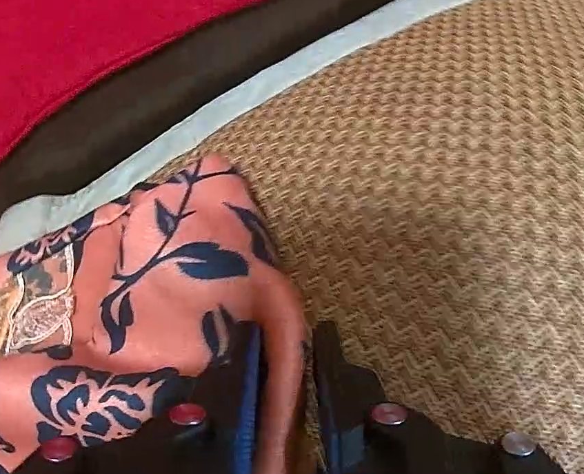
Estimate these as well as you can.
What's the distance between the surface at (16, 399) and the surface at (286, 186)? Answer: ~0.153 m
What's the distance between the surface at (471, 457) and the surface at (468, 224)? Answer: ~0.102 m
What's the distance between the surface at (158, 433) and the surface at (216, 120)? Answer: ~0.222 m
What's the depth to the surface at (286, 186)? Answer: ~0.202 m
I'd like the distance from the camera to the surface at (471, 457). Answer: ~0.072 m
